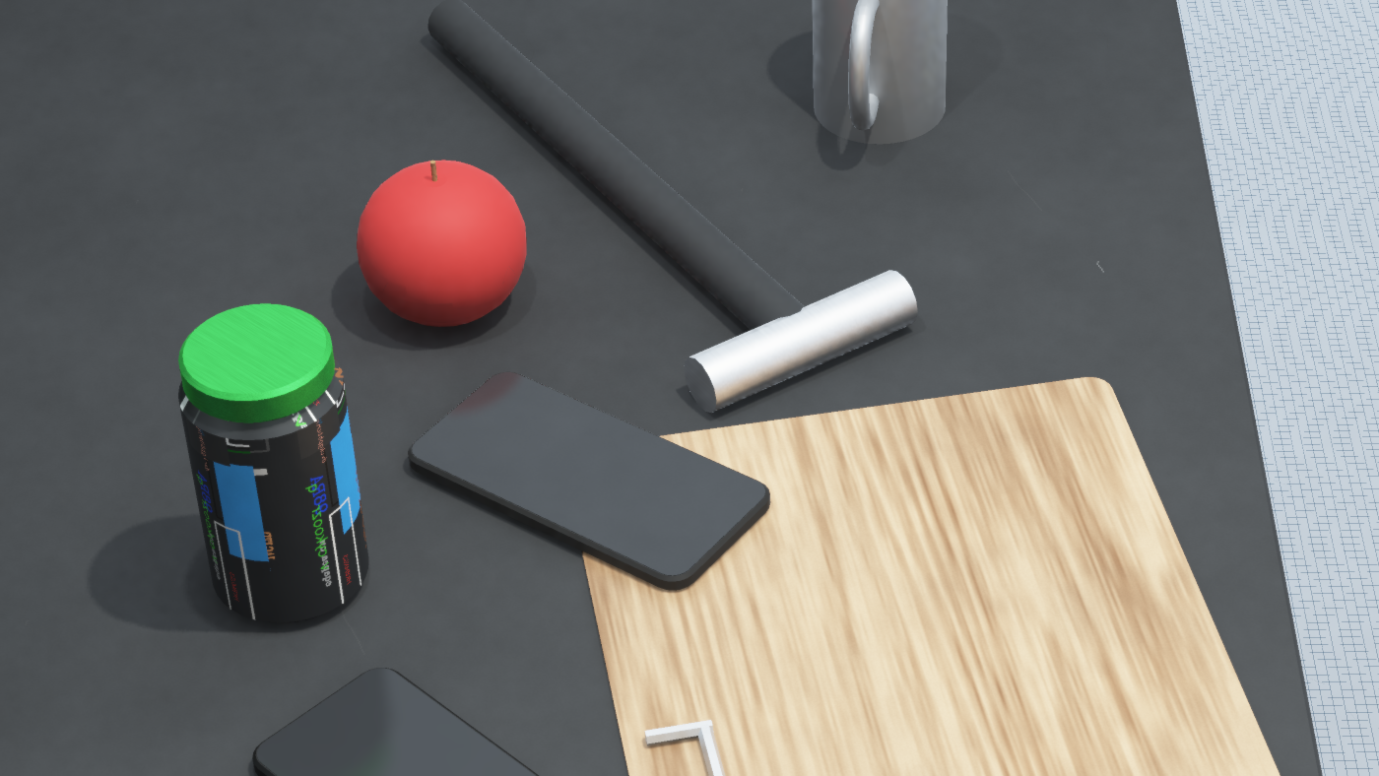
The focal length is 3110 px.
Report the longest visible dimension of the jar.
Approx. 0.4 feet.
Depth-wise, the mug or the jar: which comes first?
The jar.
Does the jar measure wider than 0.52 feet across? True or false?
False.
what depth is the phone at x=590, y=480 at
Approx. 4.4 feet.
Calculate the distance from the phone at x=590, y=480 to the mug at x=880, y=67.
Approx. 1.0 feet.
